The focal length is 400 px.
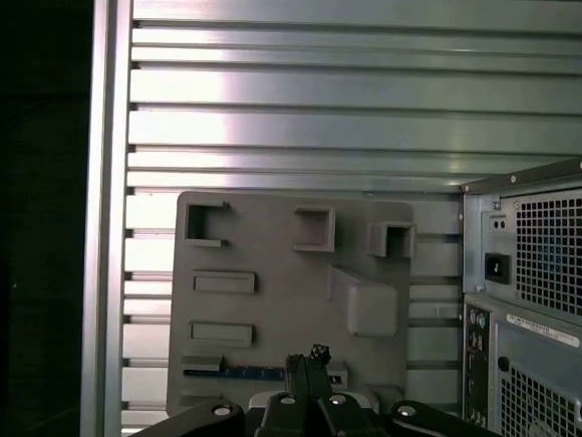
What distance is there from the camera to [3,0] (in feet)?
3.81

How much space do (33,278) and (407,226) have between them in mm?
1193

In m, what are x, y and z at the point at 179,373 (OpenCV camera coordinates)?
(-0.101, 0.140, 0.357)

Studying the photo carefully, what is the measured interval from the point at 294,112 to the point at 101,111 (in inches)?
7.15

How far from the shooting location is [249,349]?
1.184 feet

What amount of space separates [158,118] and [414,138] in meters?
0.24

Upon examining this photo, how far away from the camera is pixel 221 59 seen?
37.4 cm

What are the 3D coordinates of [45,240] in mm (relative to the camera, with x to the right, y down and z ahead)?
(-726, 65, 1148)

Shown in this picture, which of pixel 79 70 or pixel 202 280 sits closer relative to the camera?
pixel 202 280

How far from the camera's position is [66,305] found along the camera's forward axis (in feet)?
3.76

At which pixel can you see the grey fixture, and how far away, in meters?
[291, 301], 0.364 meters

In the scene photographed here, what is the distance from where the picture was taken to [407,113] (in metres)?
0.38

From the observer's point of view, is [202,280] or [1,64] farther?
[1,64]

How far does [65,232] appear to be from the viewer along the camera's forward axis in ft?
3.77

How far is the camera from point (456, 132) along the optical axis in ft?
1.25

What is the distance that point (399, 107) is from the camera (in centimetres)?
38.0

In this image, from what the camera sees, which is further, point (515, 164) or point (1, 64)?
point (1, 64)

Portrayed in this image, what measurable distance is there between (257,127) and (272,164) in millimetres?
38
